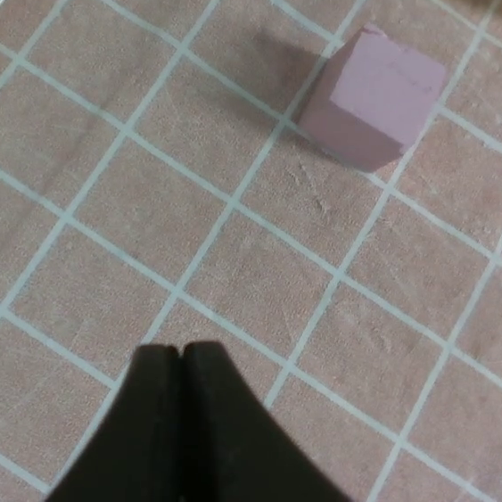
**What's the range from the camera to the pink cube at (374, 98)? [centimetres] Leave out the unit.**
28.0

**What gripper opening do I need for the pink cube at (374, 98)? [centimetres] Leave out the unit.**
4.0

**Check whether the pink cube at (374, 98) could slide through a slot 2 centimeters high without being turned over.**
no

